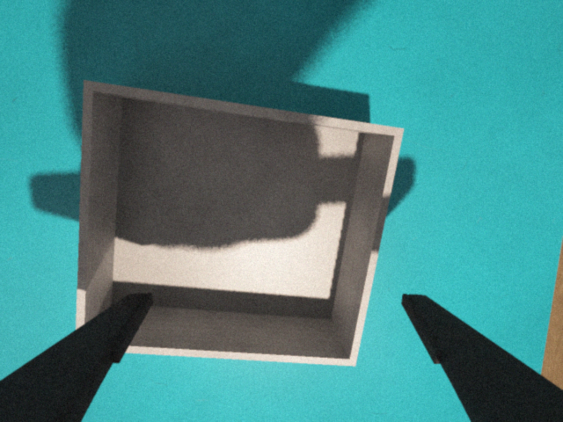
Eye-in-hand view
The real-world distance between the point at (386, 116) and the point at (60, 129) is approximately five inches.
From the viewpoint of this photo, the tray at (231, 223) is seven inches away.
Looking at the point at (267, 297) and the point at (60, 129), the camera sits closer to the point at (60, 129).
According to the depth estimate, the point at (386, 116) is seven inches from the camera.
